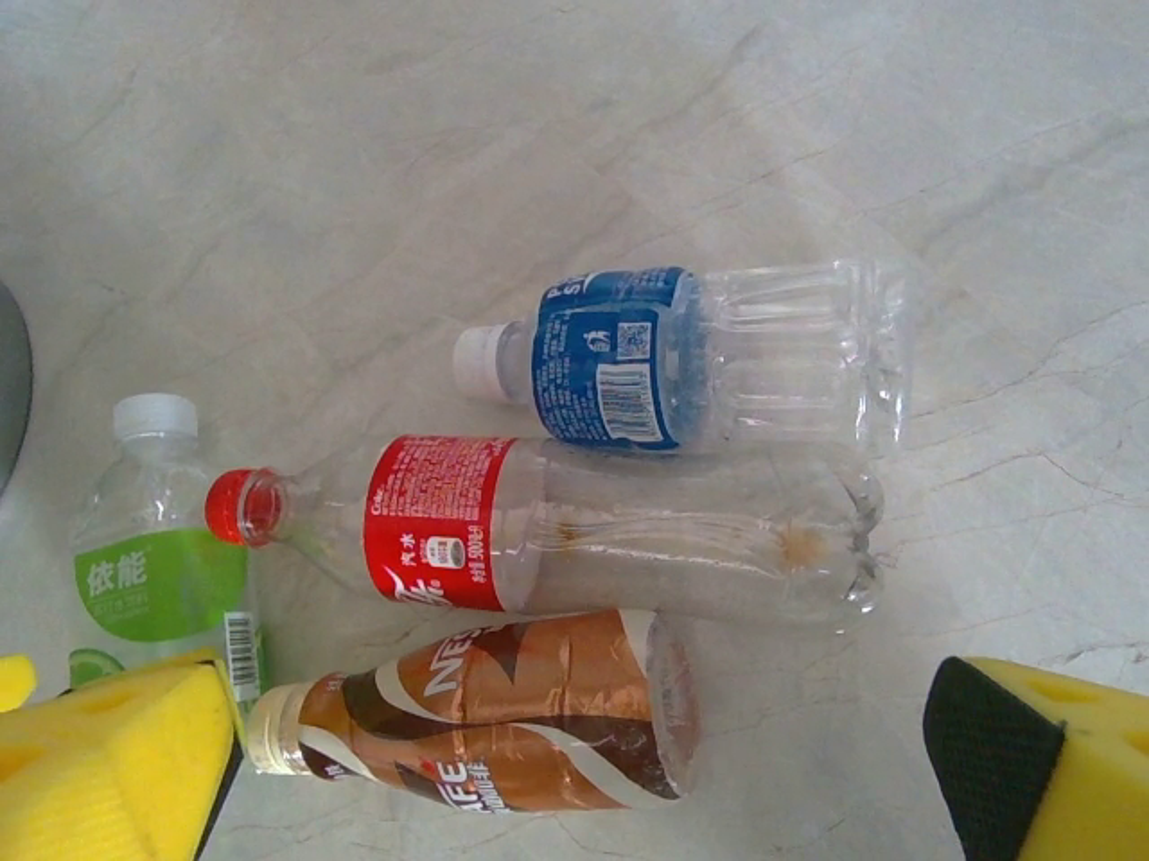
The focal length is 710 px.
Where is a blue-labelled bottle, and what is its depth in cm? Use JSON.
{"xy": [656, 359], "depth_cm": 22.1}
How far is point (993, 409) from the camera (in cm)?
25.1
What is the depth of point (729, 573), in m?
0.252
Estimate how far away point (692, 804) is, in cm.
24.6
